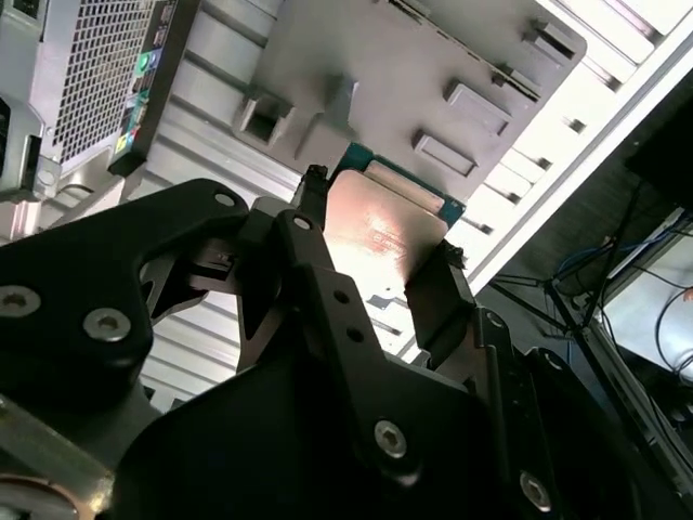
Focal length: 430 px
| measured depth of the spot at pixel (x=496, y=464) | 6.9 centimetres. |
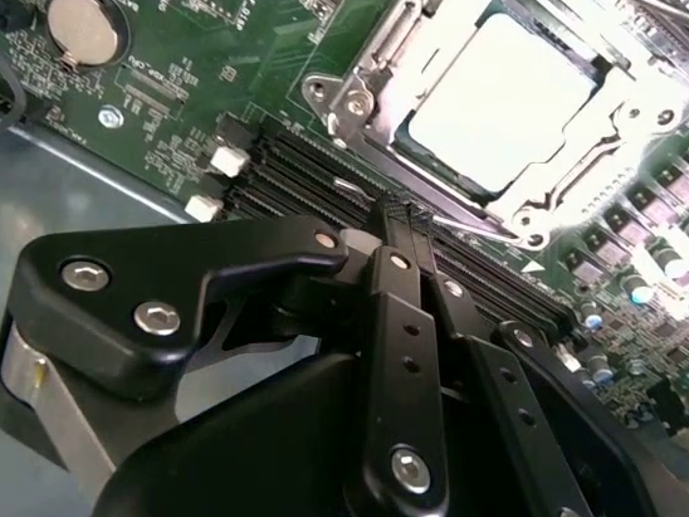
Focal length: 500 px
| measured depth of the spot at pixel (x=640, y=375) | 21.6 centimetres. |
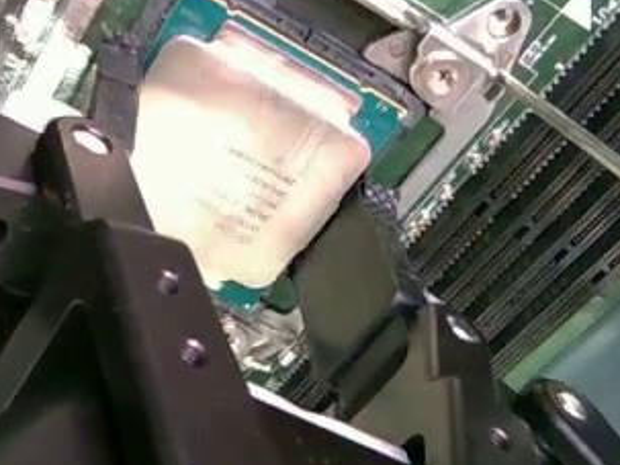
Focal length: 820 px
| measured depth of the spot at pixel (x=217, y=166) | 14.6 centimetres. |
